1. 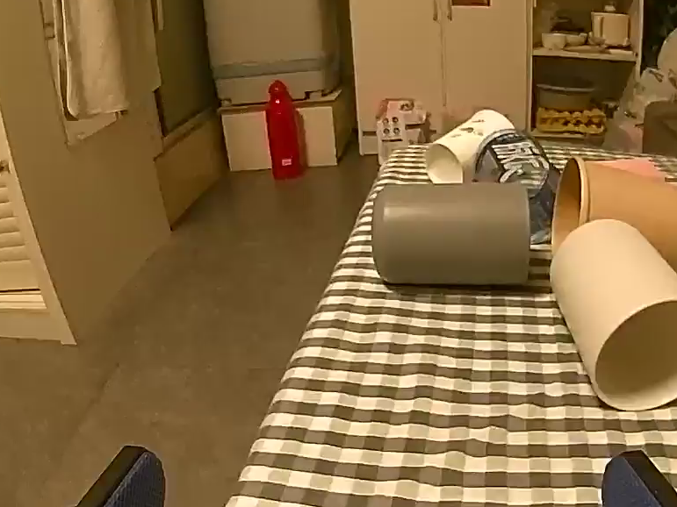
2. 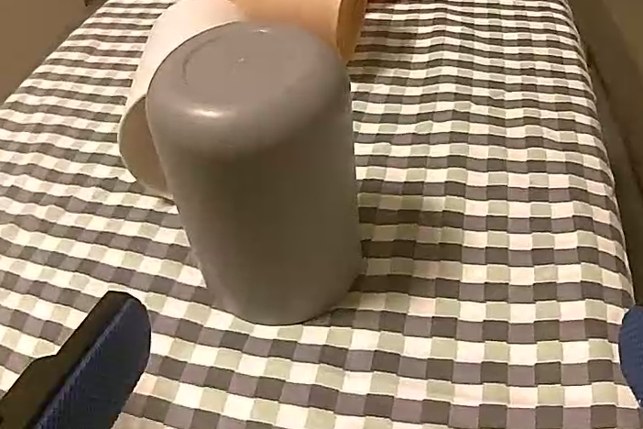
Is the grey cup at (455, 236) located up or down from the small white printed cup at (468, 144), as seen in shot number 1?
down
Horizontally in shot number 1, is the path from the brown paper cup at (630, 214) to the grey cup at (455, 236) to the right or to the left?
left
